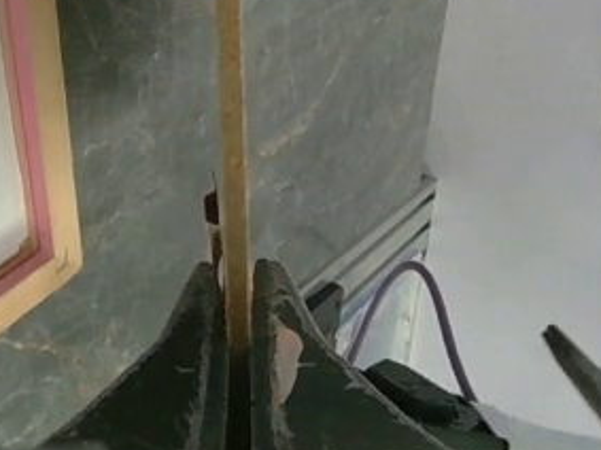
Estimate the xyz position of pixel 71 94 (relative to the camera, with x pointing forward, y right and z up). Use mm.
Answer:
(356, -91, 52)

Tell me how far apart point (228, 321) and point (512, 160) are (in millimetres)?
716

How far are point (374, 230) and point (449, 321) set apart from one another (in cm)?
18.9

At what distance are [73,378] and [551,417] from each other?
1.871 ft

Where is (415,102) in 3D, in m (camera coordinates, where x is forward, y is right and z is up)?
(0.731, 0.090, 0.098)

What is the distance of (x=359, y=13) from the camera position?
0.58 meters

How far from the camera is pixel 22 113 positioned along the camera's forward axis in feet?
1.04

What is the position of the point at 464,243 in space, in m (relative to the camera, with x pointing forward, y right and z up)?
(0.848, 0.147, -0.015)

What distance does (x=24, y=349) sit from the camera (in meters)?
0.38

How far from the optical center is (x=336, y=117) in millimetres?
597

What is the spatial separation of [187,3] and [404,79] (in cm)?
31.3

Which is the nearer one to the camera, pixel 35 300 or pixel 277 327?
pixel 277 327

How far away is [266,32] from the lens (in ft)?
1.58

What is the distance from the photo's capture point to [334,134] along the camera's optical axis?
0.60 metres

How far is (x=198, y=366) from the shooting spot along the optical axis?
97mm

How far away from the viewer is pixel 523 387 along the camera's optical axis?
2.860ft

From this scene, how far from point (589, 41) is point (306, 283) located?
0.31 meters

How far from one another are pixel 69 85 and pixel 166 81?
0.221 ft

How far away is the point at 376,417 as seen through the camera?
0.08 meters
